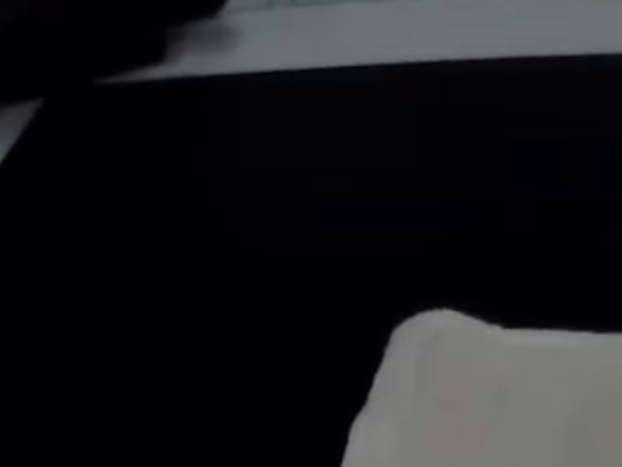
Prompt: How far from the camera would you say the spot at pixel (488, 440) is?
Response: approximately 43.0 cm

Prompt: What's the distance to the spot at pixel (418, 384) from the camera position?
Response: approximately 46.9 cm

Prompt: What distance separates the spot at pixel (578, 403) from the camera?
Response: approximately 44.6 cm

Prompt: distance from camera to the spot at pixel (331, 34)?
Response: approximately 102.2 cm

